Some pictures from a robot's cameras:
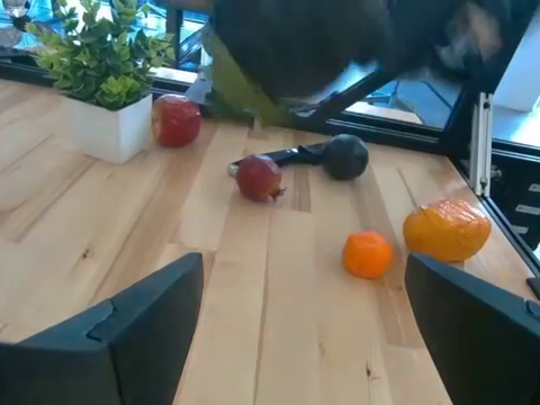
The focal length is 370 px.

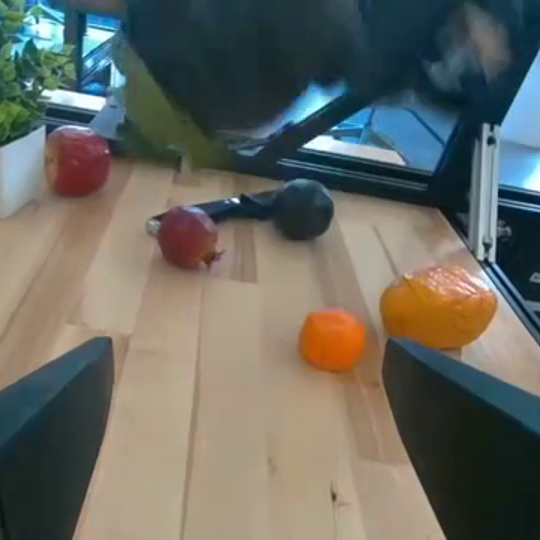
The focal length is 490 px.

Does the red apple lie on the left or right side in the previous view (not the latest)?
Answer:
Left
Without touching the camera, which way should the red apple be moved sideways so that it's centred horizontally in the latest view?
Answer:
Right
